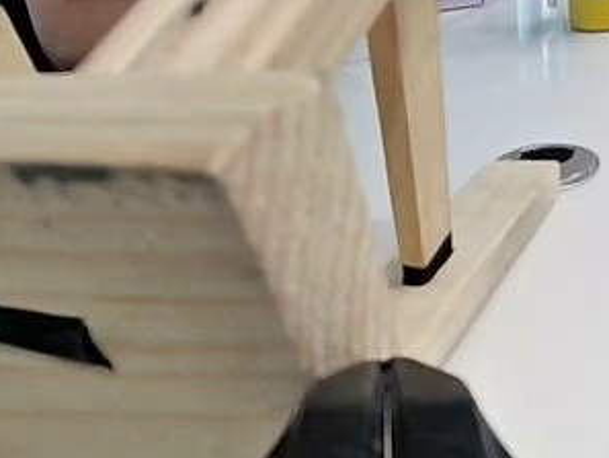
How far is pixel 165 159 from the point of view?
0.078 meters

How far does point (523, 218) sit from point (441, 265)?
55 mm

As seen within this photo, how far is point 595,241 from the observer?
267mm

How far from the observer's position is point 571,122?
388mm

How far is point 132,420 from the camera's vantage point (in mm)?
126

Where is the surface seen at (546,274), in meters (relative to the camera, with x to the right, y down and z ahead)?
(0.101, 0.018, 0.253)

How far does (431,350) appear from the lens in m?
0.210

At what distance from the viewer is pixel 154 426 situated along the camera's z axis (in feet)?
0.406

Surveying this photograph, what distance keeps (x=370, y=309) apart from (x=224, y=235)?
0.037 meters

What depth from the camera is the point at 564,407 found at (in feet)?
0.608

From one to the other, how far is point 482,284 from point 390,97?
81 millimetres

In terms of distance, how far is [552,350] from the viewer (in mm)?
211

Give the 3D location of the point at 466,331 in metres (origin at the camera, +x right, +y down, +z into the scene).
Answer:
(0.062, 0.039, 0.232)

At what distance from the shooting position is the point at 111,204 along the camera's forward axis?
0.278 feet

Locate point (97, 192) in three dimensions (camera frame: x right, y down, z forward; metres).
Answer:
(-0.026, -0.004, 0.085)
